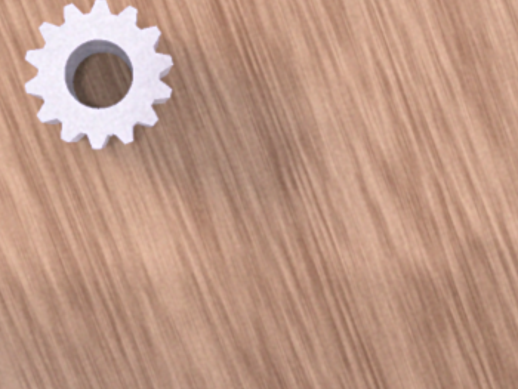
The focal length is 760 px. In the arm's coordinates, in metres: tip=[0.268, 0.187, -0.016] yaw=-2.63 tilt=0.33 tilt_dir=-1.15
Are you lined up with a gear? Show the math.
Gear: at (83, 45)
Where the gripper would land: (199, 259)
Error right in the picture ≈ -0.022 m
Error up in the picture ≈ 0.042 m
Picture right, in the arm's axes = (cos(yaw), sin(yaw)) = (cos(-2.63), sin(-2.63)) = (-0.872, -0.490)
Picture up, in the arm's axes = (-sin(yaw), cos(yaw)) = (0.490, -0.872)
Move = error right × picture right + error up × picture up = -0.022 × (-0.872, -0.490) + 0.042 × (0.490, -0.872) = (0.040, -0.026) m
Goal = tip + move = (0.268, 0.187) + (0.040, -0.026) = (0.308, 0.161) m
Length of the move = √(0.040² + (-0.026)²) = 0.048 m
Lined up (within 0.02 m)? 0.048 ≥ 0.02, so no
